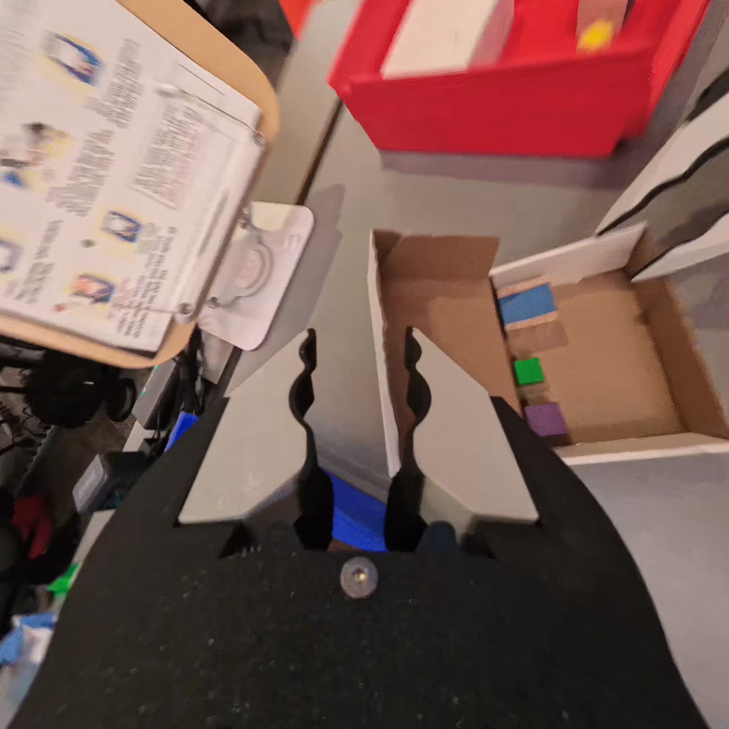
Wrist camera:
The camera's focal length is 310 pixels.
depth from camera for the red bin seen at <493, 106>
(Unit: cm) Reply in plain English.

Its depth is about 27.3 cm.

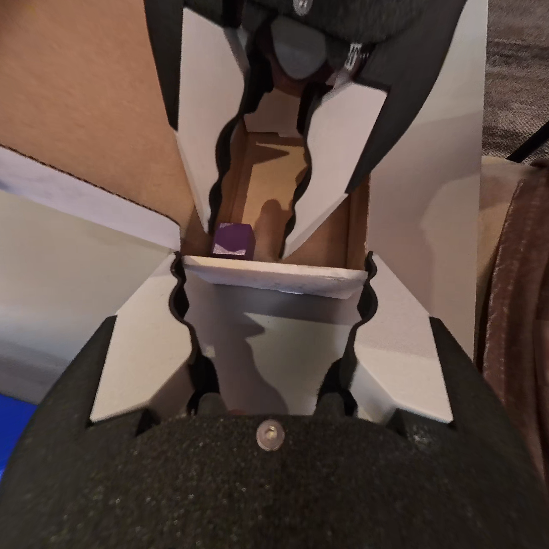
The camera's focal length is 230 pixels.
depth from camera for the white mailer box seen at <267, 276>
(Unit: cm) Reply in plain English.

Its depth is about 13.3 cm.

